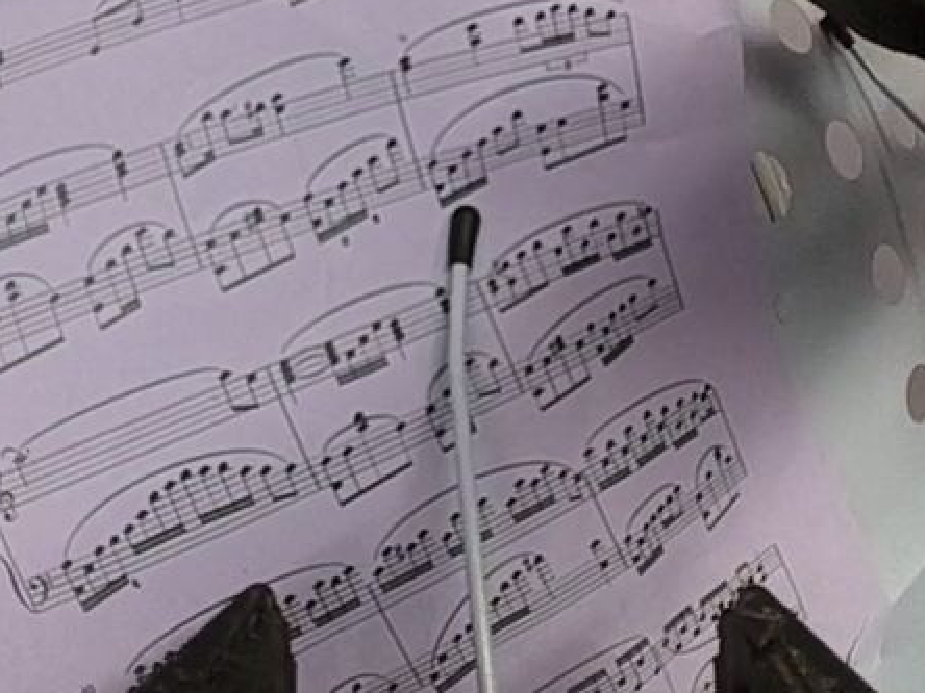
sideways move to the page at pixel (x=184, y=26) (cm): left: 6
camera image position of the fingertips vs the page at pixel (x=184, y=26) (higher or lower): lower
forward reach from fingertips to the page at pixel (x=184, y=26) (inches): 3
